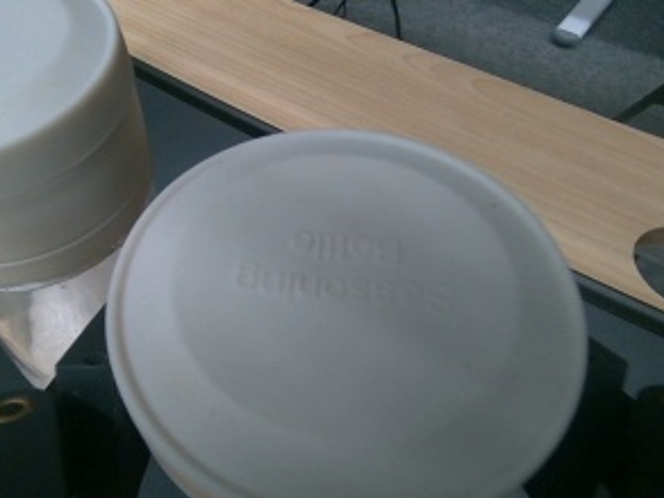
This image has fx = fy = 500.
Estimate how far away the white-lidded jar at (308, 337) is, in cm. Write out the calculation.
Actual size ≈ 6.4 cm
Edge pixels: (108, 337), (585, 337)
Size in pixels = 585 - 108 = 477 px
Distance = focal length · actual size / size in pixels = 500 · 6.4 / 477 = 6.7 cm
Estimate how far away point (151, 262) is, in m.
0.075
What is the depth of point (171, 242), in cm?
7.6
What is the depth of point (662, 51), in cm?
127.4
